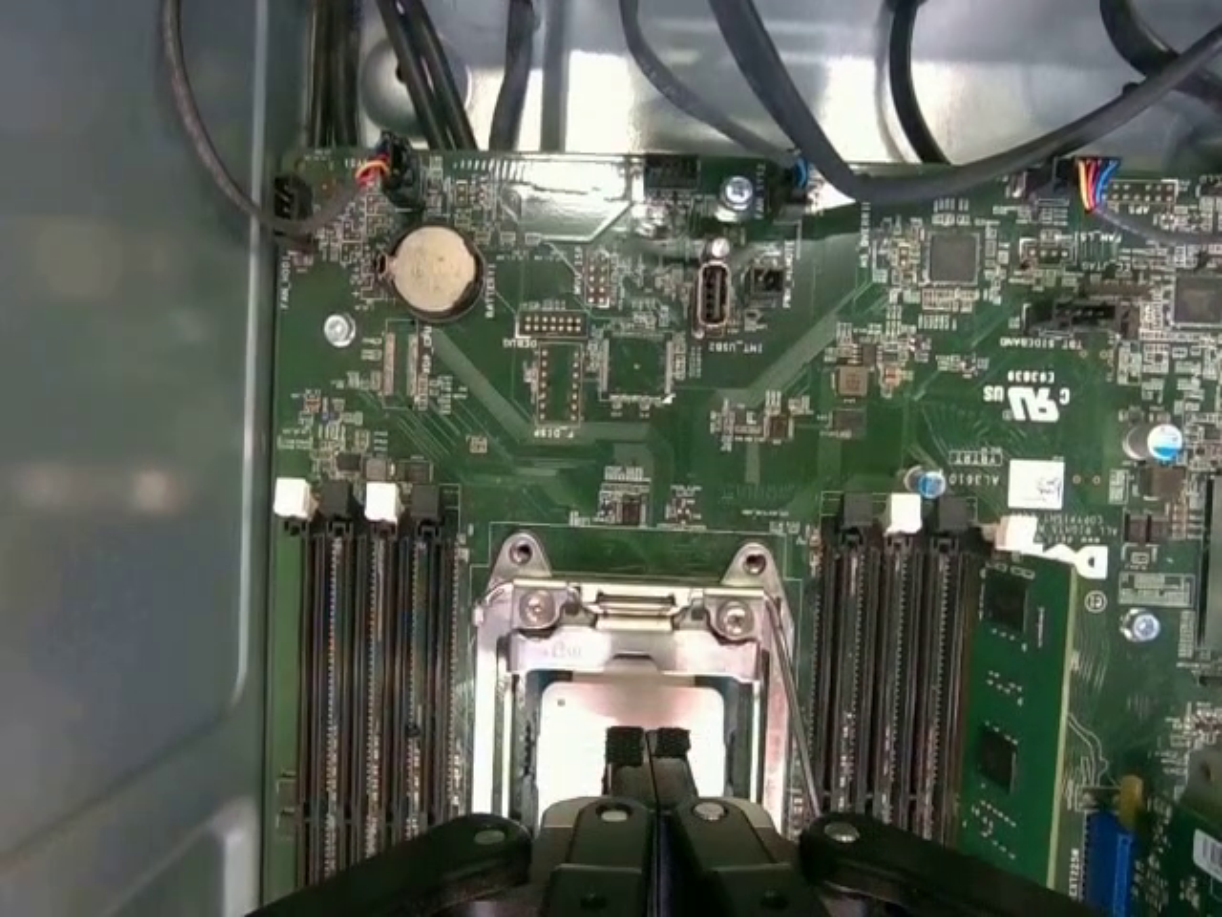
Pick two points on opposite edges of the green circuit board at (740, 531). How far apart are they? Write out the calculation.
True size: about 21.5 cm
Edges: (288, 523), (1207, 540)
Apparent size = sqrt((1207 - 288)^2 + (540 - 523)^2) = 919 px
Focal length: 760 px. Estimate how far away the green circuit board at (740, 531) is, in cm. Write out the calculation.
Depth = focal length * true size / apparent size = 760 * 21.5 / 919 = 17.8 cm
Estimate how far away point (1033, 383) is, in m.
0.179
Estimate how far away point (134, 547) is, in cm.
14.0
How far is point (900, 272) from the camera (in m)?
0.179
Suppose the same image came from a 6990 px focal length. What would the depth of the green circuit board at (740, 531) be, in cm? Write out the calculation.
Depth = focal length * true size / apparent size = 6990 * 21.5 / 919 = 163.5 cm
